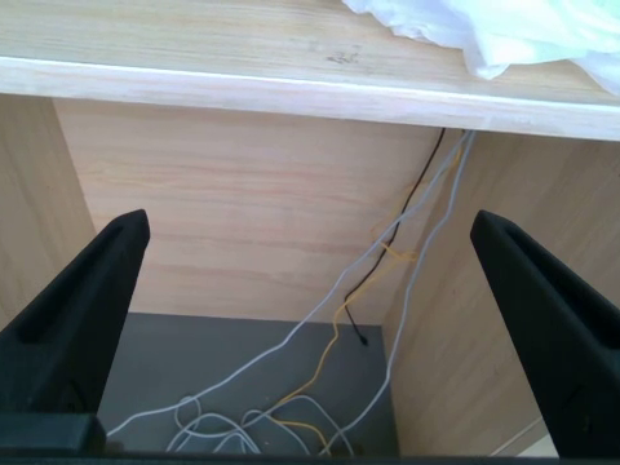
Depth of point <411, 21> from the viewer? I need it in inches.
~9.8 in.
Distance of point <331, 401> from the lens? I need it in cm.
~111.7 cm.
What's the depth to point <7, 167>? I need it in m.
~0.638 m.
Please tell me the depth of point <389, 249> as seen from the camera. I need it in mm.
~1046 mm.
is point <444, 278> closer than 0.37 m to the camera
No.
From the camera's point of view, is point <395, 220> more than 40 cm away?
Yes.
